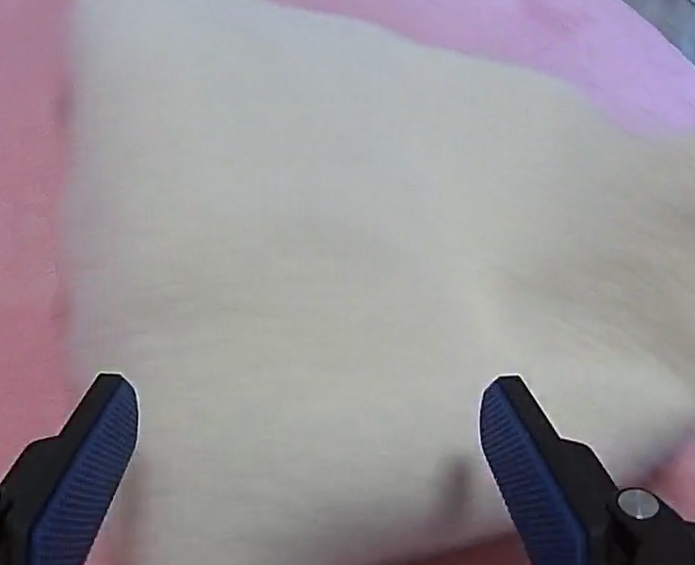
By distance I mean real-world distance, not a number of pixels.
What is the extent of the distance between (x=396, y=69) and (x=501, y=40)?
10.68 inches

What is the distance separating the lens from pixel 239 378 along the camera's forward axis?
0.456 feet

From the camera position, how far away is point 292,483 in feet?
0.405

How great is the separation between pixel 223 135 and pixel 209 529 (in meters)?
0.131

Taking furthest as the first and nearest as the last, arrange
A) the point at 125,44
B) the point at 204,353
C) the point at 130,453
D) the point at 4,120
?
the point at 4,120
the point at 125,44
the point at 204,353
the point at 130,453

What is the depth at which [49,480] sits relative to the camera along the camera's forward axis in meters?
0.075

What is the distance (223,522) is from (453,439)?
0.186ft

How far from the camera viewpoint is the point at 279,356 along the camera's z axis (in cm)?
14.4

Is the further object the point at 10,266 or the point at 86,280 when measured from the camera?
the point at 10,266

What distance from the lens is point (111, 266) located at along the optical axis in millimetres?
159

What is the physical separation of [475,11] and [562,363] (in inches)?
17.20

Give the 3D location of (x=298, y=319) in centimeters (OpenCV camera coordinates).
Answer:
(-1.3, 1.0, 15.2)

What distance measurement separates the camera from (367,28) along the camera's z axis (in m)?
0.279

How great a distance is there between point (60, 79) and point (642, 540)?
0.366 m

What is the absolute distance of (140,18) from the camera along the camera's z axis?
0.760 feet

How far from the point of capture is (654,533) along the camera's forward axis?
0.068 metres

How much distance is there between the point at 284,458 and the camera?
12.6cm

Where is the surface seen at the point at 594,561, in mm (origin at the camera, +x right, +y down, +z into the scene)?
(34, 38, 68)

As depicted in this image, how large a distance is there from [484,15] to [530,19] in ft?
0.194

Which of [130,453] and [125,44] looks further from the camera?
[125,44]

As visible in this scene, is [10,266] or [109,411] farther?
[10,266]

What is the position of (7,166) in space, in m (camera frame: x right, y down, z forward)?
(-0.176, -0.058, 0.259)

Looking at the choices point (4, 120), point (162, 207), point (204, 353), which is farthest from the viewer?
point (4, 120)
